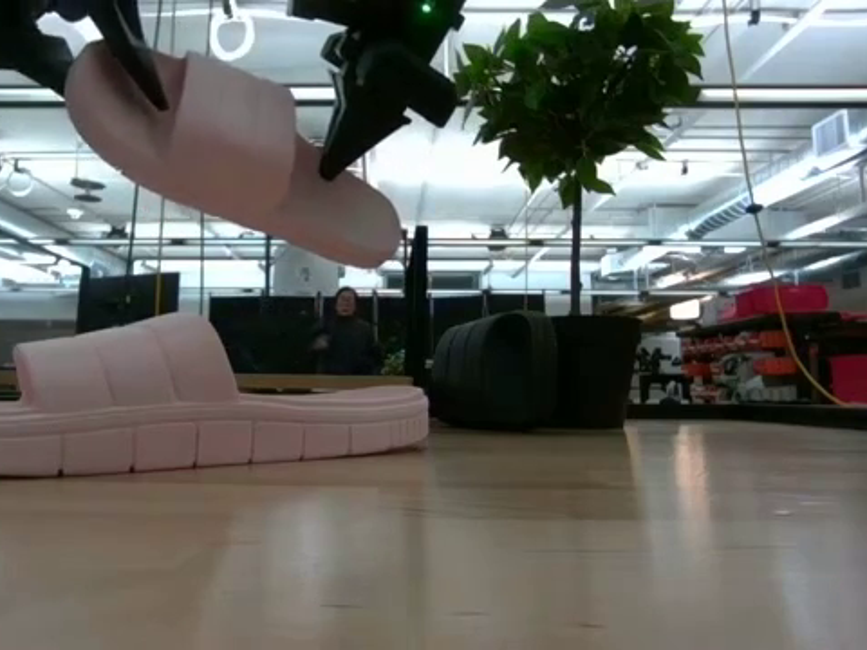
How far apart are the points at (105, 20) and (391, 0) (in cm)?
18.2
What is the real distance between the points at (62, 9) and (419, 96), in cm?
24.2
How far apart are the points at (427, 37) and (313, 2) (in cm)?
8.1
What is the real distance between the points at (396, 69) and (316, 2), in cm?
8.0
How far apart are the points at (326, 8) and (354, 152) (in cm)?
10.0
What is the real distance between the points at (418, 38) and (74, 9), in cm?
23.0
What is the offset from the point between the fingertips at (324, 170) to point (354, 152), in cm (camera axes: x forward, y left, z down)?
-1.3, -2.5, -1.0
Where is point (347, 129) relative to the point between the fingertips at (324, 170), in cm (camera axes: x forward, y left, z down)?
-2.5, -2.0, -2.4
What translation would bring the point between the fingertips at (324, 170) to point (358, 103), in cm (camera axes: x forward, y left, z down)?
-3.3, -2.8, -4.0
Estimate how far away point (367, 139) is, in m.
0.444
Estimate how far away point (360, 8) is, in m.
0.391
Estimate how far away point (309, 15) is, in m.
0.389
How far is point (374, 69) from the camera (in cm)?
35.0
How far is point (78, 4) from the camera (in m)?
0.388
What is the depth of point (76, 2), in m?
0.386
